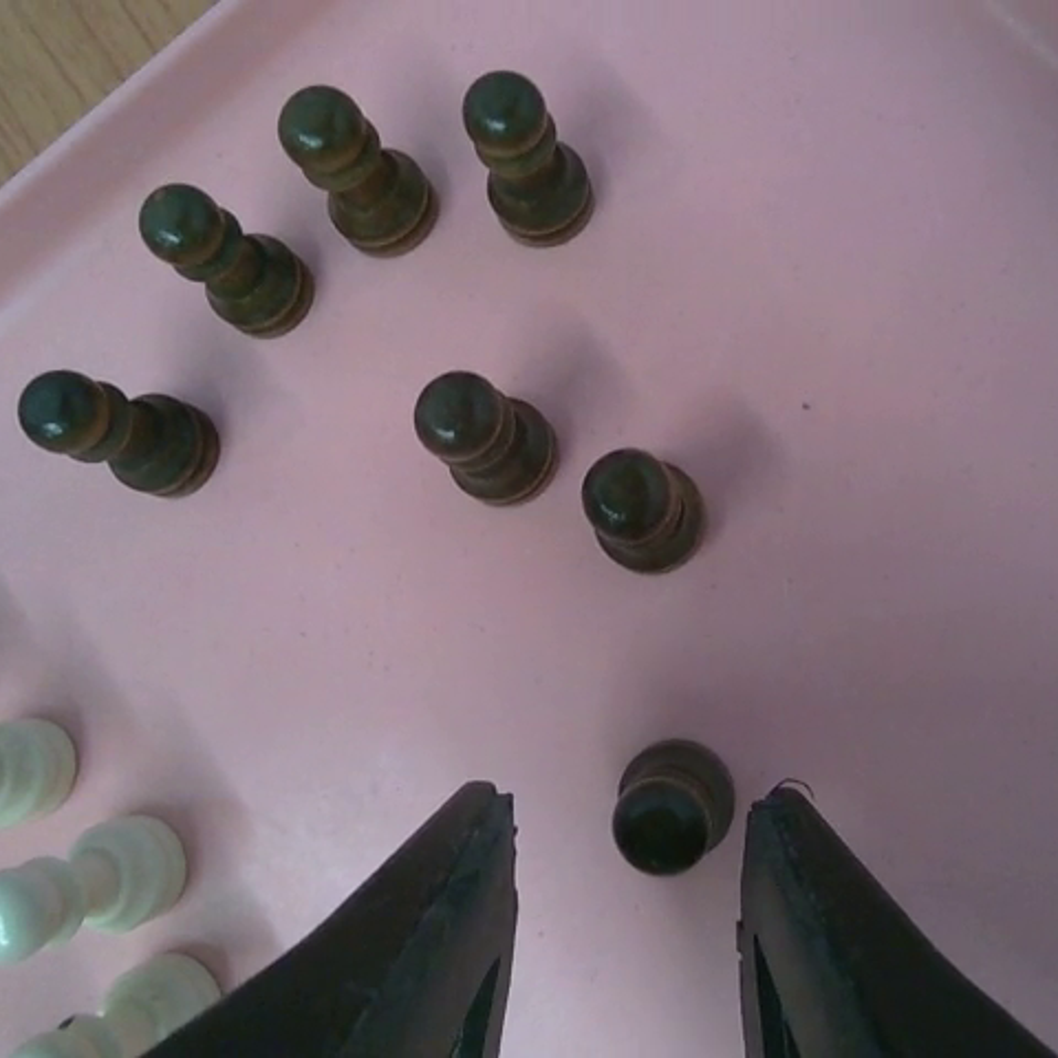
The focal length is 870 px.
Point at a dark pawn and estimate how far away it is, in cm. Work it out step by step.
Location: (541, 188)
Edge pixels: (499, 72), (556, 243)
Size in pixels = √((556 − 499)² + (243 − 72)²) = 180 px
Actual size ≈ 2.7 cm
Distance from the camera = focal length × actual size / size in pixels = 870 × 2.7 / 180 = 13.1 cm
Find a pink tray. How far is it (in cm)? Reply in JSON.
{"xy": [957, 281], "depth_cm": 12.4}
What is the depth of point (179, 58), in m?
0.135
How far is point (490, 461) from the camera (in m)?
0.113
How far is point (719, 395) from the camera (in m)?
0.127
